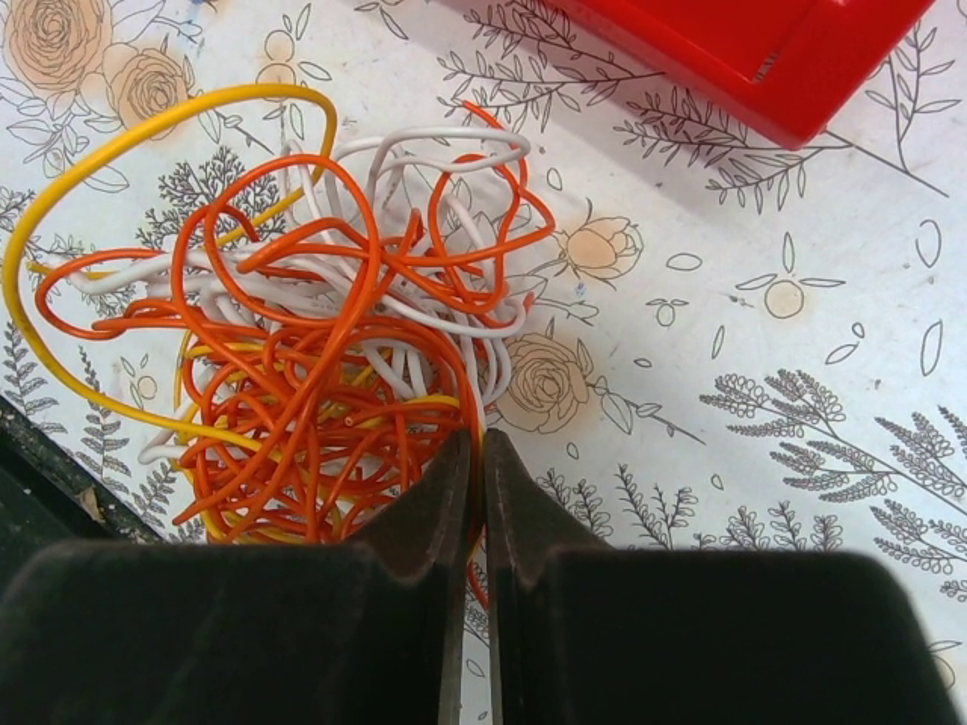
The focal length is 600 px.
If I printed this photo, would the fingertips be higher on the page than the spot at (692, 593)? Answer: Yes
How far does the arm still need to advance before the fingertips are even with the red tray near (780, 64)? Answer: Roughly 3.2 centimetres
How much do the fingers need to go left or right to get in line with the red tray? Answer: 5.6 centimetres right
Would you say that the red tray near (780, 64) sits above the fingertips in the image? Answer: Yes
